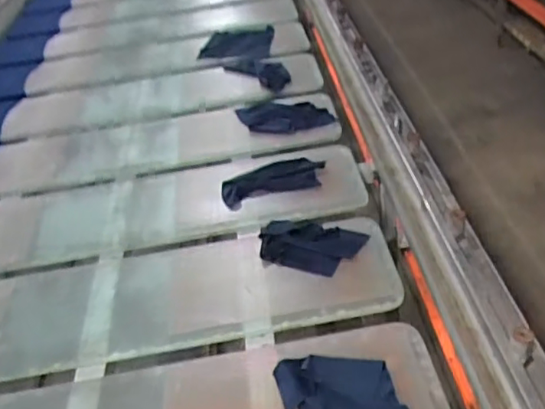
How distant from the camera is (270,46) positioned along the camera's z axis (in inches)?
56.84

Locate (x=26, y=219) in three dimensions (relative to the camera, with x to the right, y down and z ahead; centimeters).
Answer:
(-40.9, 2.5, 102.7)

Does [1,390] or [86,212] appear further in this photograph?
[86,212]

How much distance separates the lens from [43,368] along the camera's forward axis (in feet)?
2.625

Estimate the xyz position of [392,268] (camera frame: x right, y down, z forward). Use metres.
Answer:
(0.169, 0.090, 0.848)

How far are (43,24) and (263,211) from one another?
1.020m

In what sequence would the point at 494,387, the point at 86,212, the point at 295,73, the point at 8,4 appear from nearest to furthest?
the point at 494,387
the point at 86,212
the point at 295,73
the point at 8,4

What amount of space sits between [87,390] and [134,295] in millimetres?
162

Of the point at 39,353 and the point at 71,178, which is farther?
the point at 71,178

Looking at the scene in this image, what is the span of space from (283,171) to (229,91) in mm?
377

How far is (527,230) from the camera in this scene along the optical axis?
74.82 inches

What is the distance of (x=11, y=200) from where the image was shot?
109.7 centimetres

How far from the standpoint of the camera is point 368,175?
3.697 feet

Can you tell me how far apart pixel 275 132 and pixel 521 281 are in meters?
0.994

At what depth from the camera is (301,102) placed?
122.7 cm

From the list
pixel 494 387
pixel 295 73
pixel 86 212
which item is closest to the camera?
pixel 494 387

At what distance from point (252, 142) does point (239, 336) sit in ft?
1.412

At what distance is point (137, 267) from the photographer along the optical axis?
0.926 m

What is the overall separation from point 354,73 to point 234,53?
0.292 m

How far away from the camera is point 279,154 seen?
1.097m

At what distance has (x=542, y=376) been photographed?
0.682 metres

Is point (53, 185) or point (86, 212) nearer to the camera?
point (86, 212)

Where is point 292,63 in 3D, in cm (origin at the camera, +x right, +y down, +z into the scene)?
(4.4, -32.0, 137.0)
